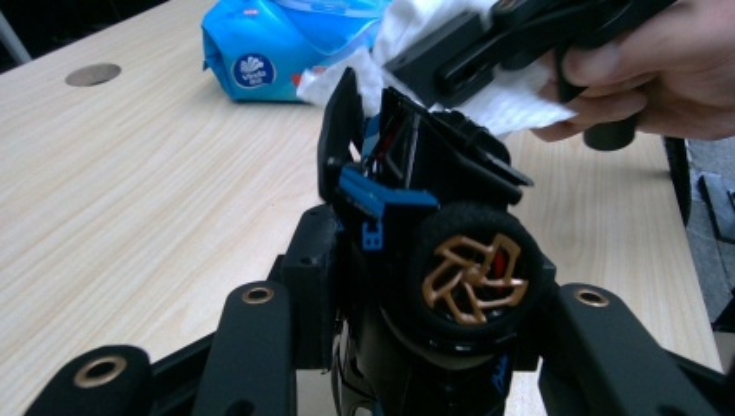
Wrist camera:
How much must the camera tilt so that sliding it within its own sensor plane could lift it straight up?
46 degrees
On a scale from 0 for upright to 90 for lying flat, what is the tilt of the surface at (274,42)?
30 degrees
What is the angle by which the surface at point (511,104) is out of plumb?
70 degrees
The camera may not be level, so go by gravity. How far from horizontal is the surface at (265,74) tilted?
85 degrees
